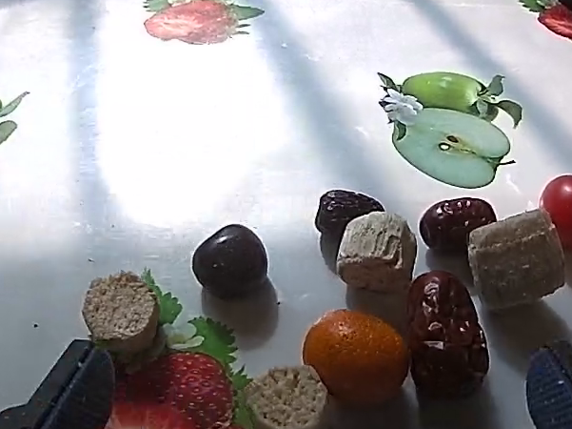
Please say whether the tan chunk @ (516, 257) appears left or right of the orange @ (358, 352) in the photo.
right
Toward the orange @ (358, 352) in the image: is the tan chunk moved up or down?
down
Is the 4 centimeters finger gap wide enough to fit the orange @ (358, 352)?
yep
